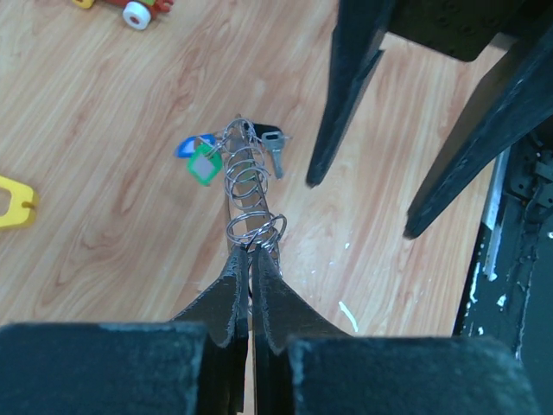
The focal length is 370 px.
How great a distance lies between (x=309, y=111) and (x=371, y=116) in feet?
0.246

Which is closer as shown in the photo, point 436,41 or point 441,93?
point 436,41

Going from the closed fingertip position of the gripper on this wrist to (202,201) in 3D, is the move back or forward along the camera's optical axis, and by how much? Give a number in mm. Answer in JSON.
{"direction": "forward", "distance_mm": 227}

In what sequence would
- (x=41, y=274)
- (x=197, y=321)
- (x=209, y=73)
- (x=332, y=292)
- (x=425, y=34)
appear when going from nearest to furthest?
(x=197, y=321) < (x=425, y=34) < (x=41, y=274) < (x=332, y=292) < (x=209, y=73)

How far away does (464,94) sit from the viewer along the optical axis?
0.487m

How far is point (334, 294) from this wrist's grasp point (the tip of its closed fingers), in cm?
25.2

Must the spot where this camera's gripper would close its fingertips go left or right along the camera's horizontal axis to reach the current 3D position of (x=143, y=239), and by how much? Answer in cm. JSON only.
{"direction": "left", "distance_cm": 11.9}

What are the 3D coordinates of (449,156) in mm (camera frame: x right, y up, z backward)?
(61, 18, -135)

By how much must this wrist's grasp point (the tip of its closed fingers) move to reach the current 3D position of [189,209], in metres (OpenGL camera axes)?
(-0.077, 0.017, -0.222)

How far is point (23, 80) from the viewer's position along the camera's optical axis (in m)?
0.367

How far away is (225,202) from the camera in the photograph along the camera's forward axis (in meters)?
0.379

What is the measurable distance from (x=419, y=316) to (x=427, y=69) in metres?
0.305

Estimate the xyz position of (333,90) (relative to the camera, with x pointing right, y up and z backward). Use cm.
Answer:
(1.9, 4.1, -13.1)

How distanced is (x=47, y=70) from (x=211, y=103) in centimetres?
17.4

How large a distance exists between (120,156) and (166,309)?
159 mm

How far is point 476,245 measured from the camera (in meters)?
0.436

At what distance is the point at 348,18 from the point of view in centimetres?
11.8

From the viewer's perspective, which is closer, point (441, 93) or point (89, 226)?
point (89, 226)

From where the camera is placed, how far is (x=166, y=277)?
0.349 metres

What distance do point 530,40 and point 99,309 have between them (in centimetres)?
34.9

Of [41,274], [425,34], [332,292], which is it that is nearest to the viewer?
[425,34]

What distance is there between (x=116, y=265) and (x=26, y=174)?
0.412 feet

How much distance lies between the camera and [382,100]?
0.457 m

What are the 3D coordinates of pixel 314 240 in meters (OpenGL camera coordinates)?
(0.039, -0.035, -0.391)

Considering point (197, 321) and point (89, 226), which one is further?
point (89, 226)

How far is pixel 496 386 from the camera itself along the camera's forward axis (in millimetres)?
33

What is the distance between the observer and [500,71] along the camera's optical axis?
0.129 metres
